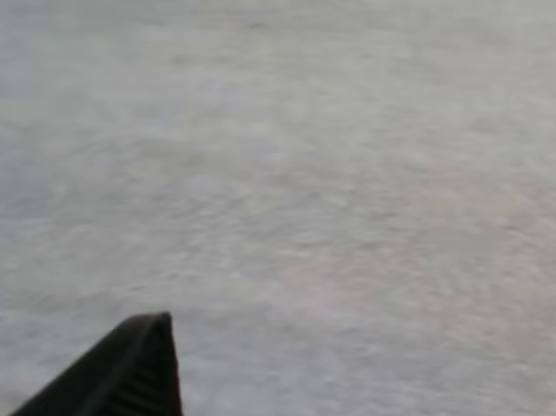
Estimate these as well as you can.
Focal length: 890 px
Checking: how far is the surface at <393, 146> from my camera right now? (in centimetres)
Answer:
47.5
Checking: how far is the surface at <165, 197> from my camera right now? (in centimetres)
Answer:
47.3
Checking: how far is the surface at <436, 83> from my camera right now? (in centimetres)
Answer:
50.7
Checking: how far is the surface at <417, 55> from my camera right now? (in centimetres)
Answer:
52.6
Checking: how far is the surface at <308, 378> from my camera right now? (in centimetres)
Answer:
38.7
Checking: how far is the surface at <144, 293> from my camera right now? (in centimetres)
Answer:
42.9
